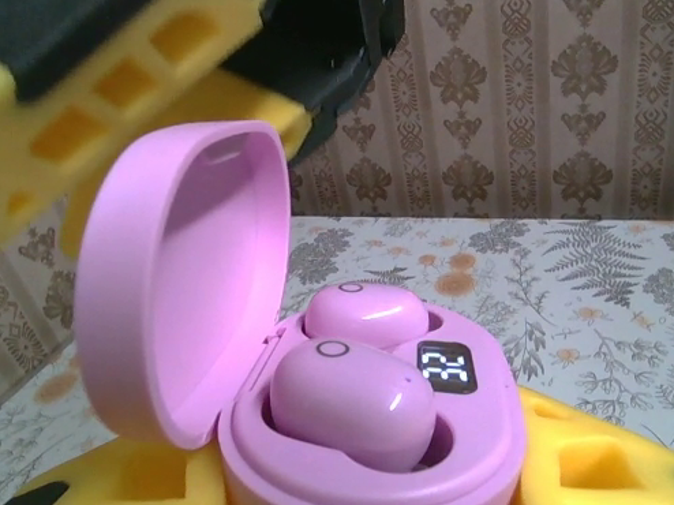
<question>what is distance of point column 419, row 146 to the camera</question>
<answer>0.692 m</answer>
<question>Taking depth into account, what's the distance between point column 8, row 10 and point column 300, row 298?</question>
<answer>0.522 m</answer>
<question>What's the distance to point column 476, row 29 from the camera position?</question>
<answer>0.580 m</answer>
